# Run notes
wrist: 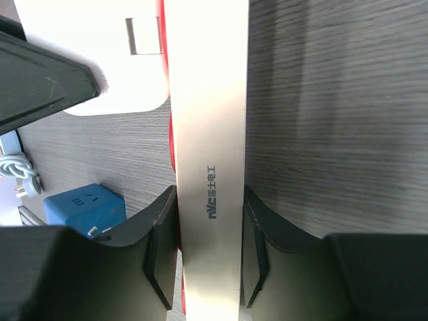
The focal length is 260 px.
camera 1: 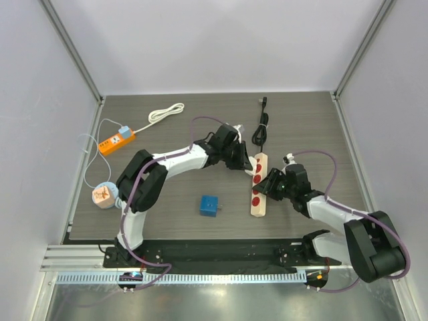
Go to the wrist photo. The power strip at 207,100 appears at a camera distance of 98 mm.
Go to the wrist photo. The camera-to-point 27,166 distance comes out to 477 mm.
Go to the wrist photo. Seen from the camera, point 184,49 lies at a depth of 92 mm.
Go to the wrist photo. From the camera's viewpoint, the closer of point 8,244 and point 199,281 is point 8,244.
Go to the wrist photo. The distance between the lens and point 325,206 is 129 mm.
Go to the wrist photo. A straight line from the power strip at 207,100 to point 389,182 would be 82 mm long.
